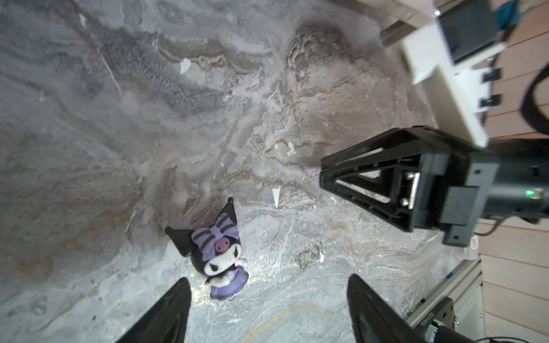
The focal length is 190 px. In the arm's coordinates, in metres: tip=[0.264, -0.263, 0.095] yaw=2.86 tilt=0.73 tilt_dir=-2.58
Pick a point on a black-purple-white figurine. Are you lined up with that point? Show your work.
Black-purple-white figurine: pixel (212, 247)
Spot straight below the gripper: (236, 255)
Offset right in the image ~ -0.017 m
Offset up in the image ~ 0.008 m
Image right, in the arm's axes = (cos(yaw), sin(yaw)) = (cos(2.86), sin(2.86)) = (-0.961, 0.278)
Image up, in the arm's axes = (-sin(yaw), cos(yaw)) = (-0.278, -0.961)
Move = offset right * image right + offset up * image up = -0.017 * (-0.961, 0.278) + 0.008 * (-0.278, -0.961) = (0.014, -0.012) m
Target = tip + move = (0.264, -0.263) + (0.014, -0.012) = (0.278, -0.275) m
Length of the move = sqrt(0.014**2 + (-0.012)**2) = 0.018 m
Lined up (within 0.02 m)? 0.018 < 0.02, so yes
